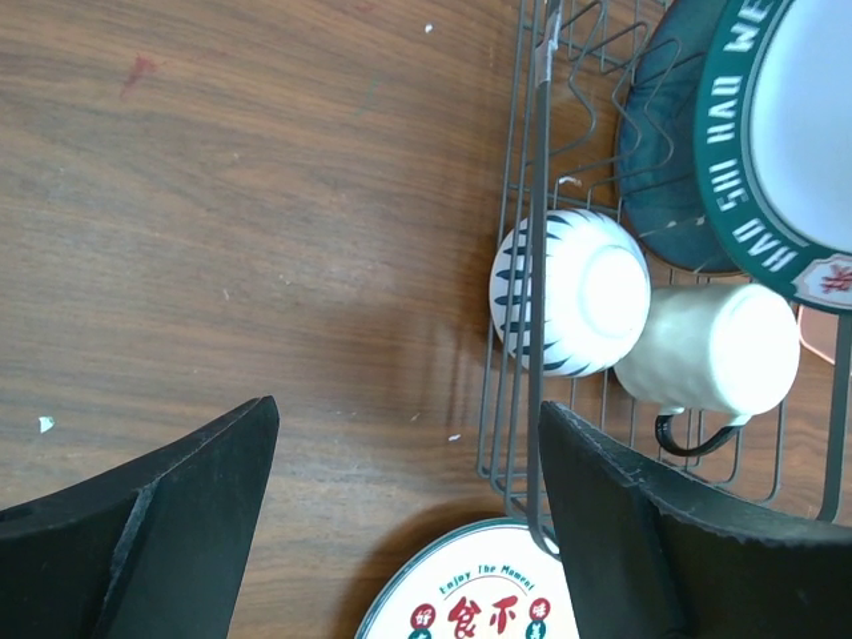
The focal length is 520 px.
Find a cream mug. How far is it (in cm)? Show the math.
Pixel: (716, 346)
Edge pixels: (668, 288), (750, 416)
Span in the image = √((750 - 668)² + (416 - 288)²) = 152 px
Real span ≈ 9.3 cm
Distance = focal length × real span / span in the image = 520 × 9.3 / 152 = 31.8 cm
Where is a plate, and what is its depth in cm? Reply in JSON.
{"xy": [483, 582], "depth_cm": 36.1}
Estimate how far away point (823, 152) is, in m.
0.265
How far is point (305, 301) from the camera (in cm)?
31.2
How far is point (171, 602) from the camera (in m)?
0.088
